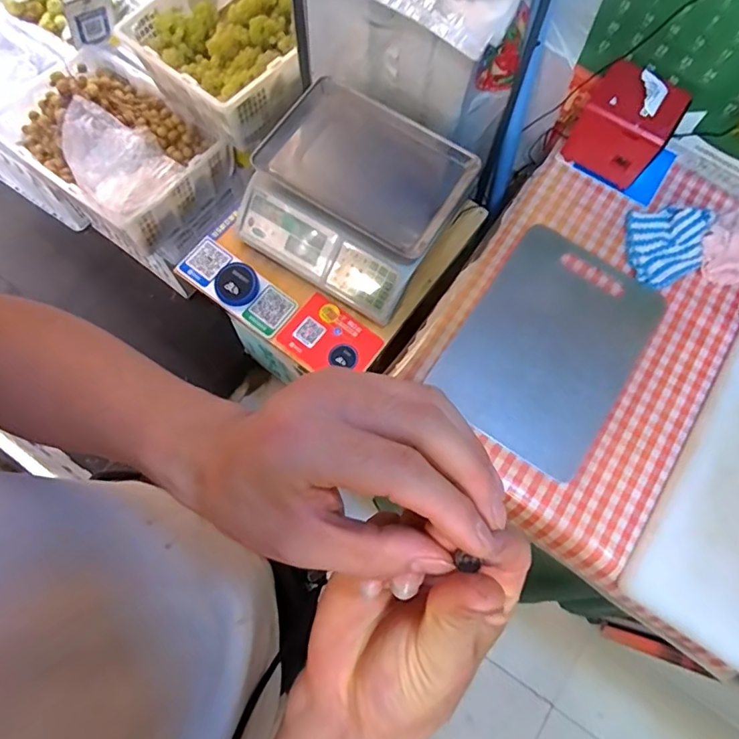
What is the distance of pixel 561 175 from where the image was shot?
88.3 cm

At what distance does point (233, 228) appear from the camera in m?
1.000

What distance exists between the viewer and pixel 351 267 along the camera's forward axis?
0.931 meters

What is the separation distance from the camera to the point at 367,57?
963 mm

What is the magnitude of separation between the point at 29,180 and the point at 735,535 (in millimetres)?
2015

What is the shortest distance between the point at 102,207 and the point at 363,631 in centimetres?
122.0

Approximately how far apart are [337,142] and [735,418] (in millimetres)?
805

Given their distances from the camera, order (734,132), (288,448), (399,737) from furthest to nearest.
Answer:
(734,132)
(399,737)
(288,448)

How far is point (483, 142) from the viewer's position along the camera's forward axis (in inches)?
43.13

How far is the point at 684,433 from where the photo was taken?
29.26 inches

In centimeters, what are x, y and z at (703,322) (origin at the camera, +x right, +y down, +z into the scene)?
(51.2, -7.1, 80.3)

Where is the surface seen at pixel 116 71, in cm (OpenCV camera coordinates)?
(-69.0, -81.0, 142.8)

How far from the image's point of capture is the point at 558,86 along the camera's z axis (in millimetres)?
954

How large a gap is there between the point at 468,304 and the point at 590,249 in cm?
22.9

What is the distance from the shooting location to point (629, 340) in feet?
2.594

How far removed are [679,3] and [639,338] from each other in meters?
0.462

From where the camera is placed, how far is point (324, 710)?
245 mm

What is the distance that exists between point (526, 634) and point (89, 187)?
1567mm

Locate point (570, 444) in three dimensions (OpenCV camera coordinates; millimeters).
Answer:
(281, 105, 732)

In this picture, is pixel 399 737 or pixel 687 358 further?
pixel 687 358

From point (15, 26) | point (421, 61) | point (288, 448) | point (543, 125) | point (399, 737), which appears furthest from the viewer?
point (15, 26)

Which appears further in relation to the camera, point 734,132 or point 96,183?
point 96,183

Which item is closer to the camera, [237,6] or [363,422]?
[363,422]
